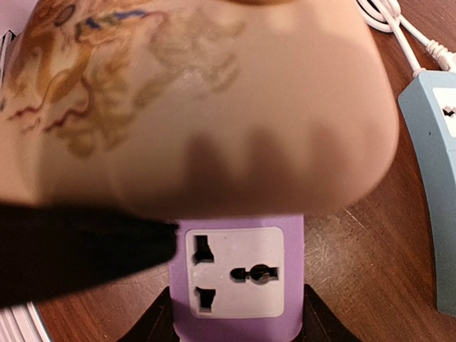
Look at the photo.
1. Which direction in the camera image, right or left, would you advise sending the gripper so it ends up farther from the teal power strip near x=428, y=100?
Left.
2. Would shifting the purple power strip near x=195, y=325 a little to the right in the picture bring it closer to the teal power strip near x=428, y=100 there?
Yes.
3. If a horizontal line swept down the image from its top edge, which would it touch first, the purple power strip near x=195, y=325 or the teal power strip near x=428, y=100?
The teal power strip.
